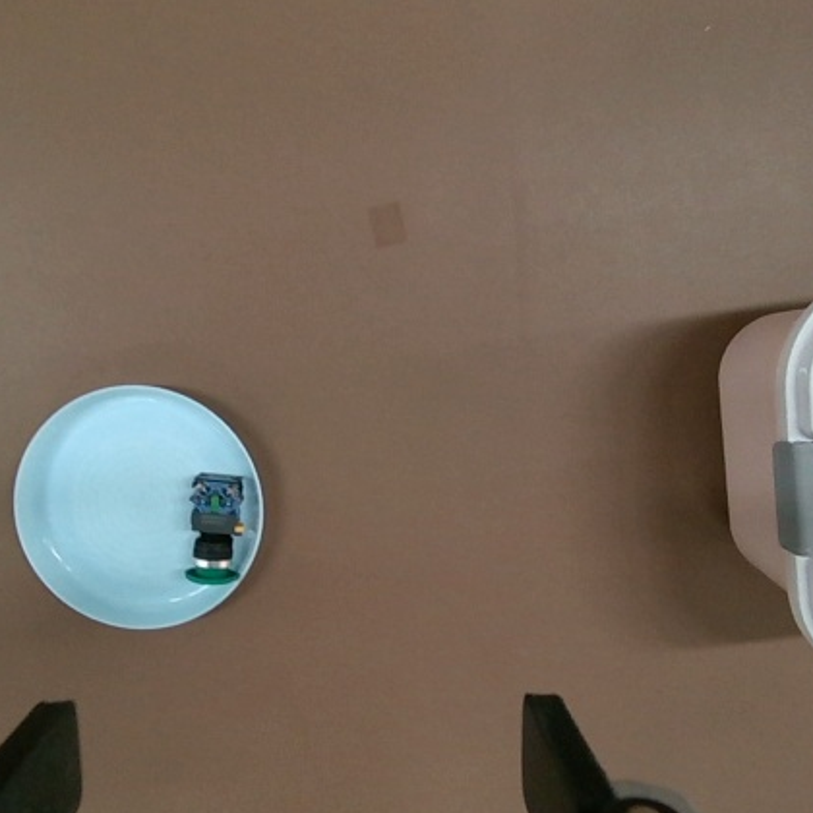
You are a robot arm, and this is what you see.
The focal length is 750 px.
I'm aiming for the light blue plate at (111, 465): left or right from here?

left

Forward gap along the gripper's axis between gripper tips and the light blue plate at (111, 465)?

0.402 m

